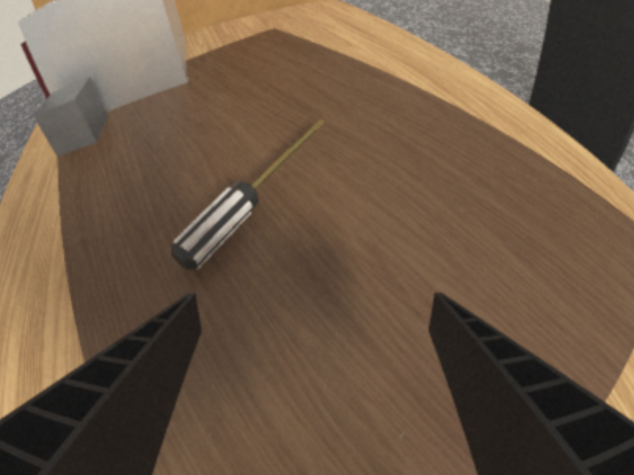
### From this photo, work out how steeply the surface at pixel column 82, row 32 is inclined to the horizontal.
90 deg

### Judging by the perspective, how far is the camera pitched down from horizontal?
51 deg

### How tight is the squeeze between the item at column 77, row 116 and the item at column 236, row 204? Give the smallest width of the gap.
19.5 centimetres

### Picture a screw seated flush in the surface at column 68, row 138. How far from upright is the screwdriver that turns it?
90 deg

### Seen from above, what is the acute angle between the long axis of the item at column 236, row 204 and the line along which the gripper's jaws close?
57 deg

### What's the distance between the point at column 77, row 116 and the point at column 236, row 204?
21.7 centimetres

